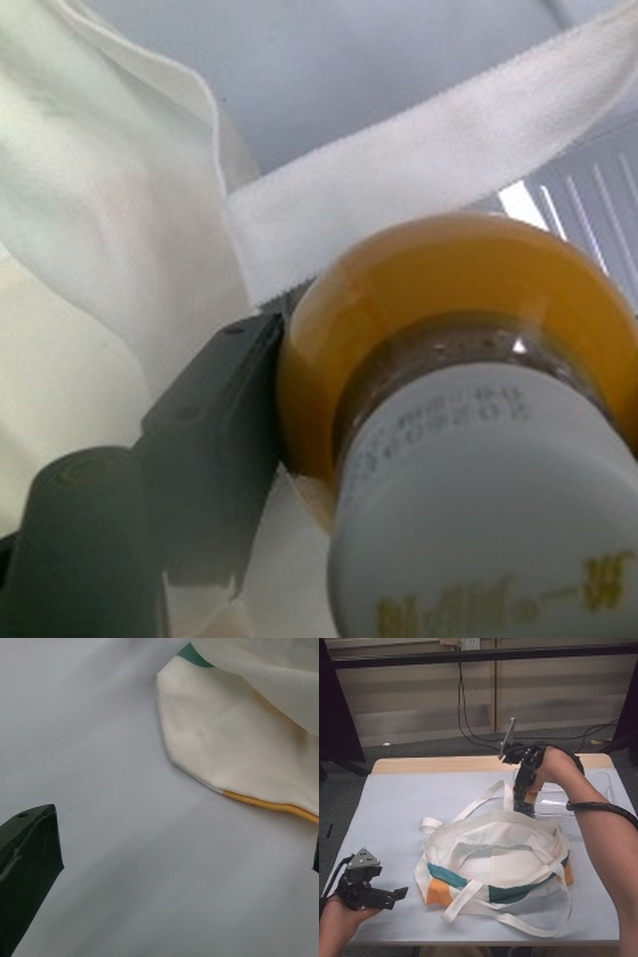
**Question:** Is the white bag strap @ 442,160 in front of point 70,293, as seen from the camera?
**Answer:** Yes

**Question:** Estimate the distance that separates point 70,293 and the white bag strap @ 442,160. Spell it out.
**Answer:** Ten centimetres

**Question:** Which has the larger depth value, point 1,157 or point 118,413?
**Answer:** Point 118,413

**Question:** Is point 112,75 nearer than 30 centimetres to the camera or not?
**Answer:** Yes

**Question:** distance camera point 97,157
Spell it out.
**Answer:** Fifteen centimetres

